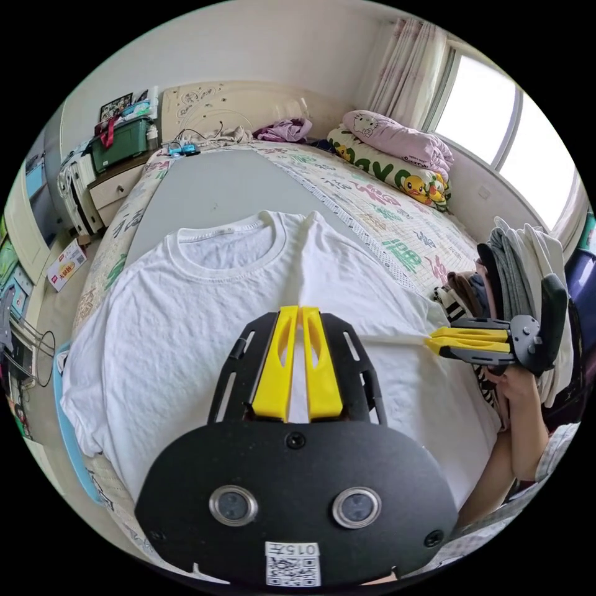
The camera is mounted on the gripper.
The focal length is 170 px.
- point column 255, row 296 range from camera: 8.5 inches
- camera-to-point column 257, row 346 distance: 3.4 inches
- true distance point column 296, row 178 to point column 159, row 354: 24.8 inches
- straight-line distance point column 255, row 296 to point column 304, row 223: 7.3 inches
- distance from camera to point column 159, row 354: 5.9 inches
